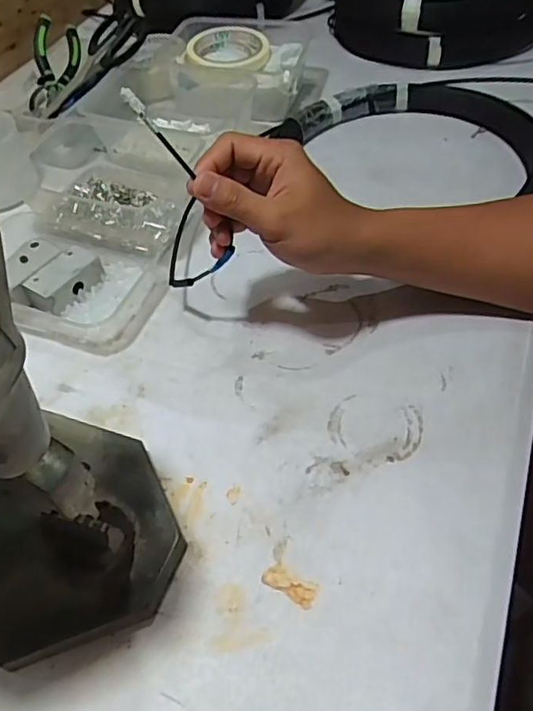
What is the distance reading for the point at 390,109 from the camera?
676mm

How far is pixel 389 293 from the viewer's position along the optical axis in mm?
504

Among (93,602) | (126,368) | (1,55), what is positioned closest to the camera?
(93,602)

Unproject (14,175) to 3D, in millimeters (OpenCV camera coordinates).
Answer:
(-261, -186, 603)

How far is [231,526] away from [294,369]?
0.134 m

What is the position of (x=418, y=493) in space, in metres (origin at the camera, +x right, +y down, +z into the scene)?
(0.099, 0.089, 0.386)

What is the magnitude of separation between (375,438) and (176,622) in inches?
6.91

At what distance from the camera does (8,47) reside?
3.105 feet

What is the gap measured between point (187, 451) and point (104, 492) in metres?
0.064

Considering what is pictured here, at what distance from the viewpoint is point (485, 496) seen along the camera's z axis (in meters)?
0.379

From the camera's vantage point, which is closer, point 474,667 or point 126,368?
point 474,667

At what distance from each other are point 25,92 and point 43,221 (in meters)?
0.220

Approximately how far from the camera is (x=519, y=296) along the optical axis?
17.57 inches

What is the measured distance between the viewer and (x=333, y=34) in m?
0.808

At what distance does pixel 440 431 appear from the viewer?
1.361 feet

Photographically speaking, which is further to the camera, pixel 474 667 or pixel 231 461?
pixel 231 461

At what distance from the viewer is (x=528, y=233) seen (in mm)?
430

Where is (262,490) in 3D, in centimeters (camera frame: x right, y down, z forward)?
(-0.3, 9.2, 40.5)

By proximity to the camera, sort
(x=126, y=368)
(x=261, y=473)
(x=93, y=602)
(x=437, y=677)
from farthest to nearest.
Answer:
1. (x=126, y=368)
2. (x=261, y=473)
3. (x=93, y=602)
4. (x=437, y=677)

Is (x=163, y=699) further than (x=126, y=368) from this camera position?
No

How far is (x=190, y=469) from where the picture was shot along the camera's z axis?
42.0 centimetres

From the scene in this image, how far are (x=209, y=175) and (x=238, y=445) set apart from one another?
0.623 ft

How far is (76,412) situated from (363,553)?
0.244 metres
